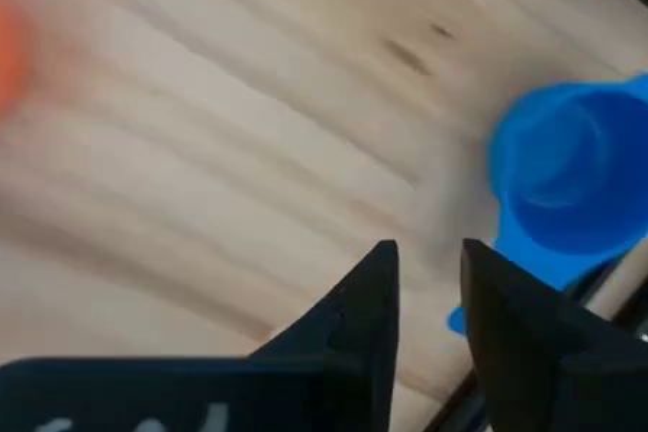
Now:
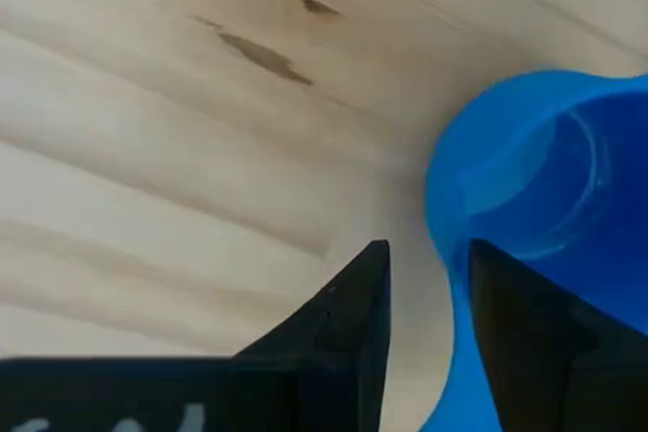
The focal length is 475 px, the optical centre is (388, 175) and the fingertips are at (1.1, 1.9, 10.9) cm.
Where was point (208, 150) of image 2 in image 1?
[363, 106]
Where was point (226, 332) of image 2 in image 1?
[351, 228]
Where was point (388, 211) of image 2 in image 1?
[465, 164]
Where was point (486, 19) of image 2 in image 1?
[539, 50]
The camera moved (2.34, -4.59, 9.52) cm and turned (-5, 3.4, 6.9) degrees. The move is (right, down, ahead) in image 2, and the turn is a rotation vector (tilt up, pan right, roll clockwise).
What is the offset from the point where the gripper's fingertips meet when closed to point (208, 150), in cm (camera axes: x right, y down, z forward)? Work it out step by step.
Same point in image 1: (363, 106)
Lens distortion: small
Corrected for the turn = (363, 106) rotated by (5, -3.4, -6.9) degrees = (323, 68)
Shift in x = 323 − 208 = 115 px
Pixels from centre = 323 − 388 = -65 px
Depth = (focal length × move right − pixels from centre × move ahead) / shift = (475 × 2.34 − (-65) × 9.52) / 115 = (1111.5 − (-618.8)) / 115 = 1730.3 / 115 = 15.0 cm
Right of the camera = (x − centre x) × depth / focal length = (208 − 388) × 15.0 / 475 = -5.7 cm
Down from the camera = (y − centre y) × depth / focal length = (150 − 175) × 15.0 / 475 = -0.8 cm
From the fingertips = (right, down, depth) − fingertips = (-5.7, -0.8, 15.0) − (1.1, 1.9, 10.9) = (-6.8, -2.7, 4.1) cm
Would the fingertips close on that exact spot? no
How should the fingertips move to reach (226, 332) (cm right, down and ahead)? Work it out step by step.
Same point in image 1: (351, 228)
Lens distortion: small
Corrected for the turn = (351, 228) rotated by (5, -3.4, -6.9) degrees = (327, 192)
Shift in y = 192 − 332 = -140 px
Pixels from centre = 192 − 175 = 17 px
Depth = (focal length × move down − pixels from centre × move ahead) / shift = (475 × (-4.59) − 17 × 9.52) / (-140) = (-2180.25 − 161.84) / (-140) = -2342.09 / (-140) = 16.7 cm
Right of the camera = (x − centre x) × depth / focal length = (226 − 388) × 16.7 / 475 = -5.7 cm
Down from the camera = (y − centre y) × depth / focal length = (332 − 175) × 16.7 / 475 = 5.5 cm
From the fingertips = (right, down, depth) − fingertips = (-5.7, 5.5, 16.7) − (1.1, 1.9, 10.9) = (-6.8, 3.6, 5.8) cm
Would the fingertips close on that exact spot? no
